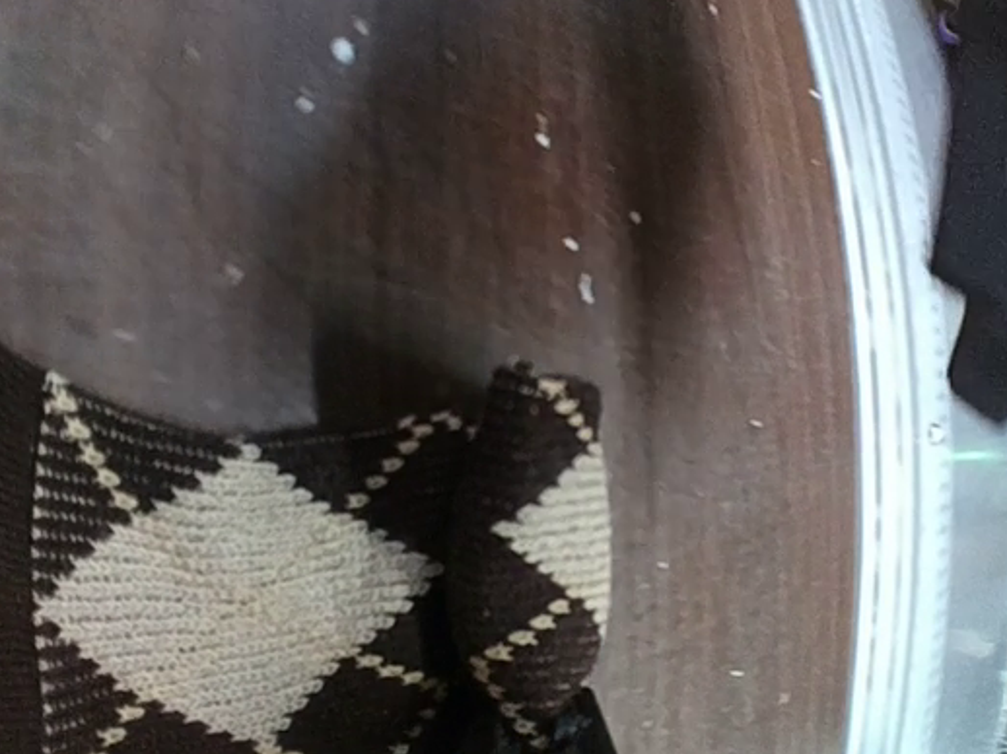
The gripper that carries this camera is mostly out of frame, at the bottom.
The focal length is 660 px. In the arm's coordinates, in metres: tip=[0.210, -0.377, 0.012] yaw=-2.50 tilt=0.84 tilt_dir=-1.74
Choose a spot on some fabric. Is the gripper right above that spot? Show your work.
Fabric: pixel (164, 622)
Where the gripper would land: (494, 699)
Offset right in the picture ~ -0.053 m
Offset up in the picture ~ 0.021 m
Picture right, in the arm's axes = (cos(yaw), sin(yaw)) = (cos(-2.50), sin(-2.50)) = (-0.801, -0.598)
Picture up, in the arm's axes = (-sin(yaw), cos(yaw)) = (0.598, -0.801)
Move = offset right * picture right + offset up * picture up = -0.053 * (-0.801, -0.598) + 0.021 * (0.598, -0.801) = (0.055, 0.015) m
New position = tip + move = (0.210, -0.377) + (0.055, 0.015) = (0.265, -0.362) m
Length of the move = sqrt(0.055**2 + 0.015**2) = 0.057 m
Lined up (within 0.02 m)? 0.057 >= 0.02, so no
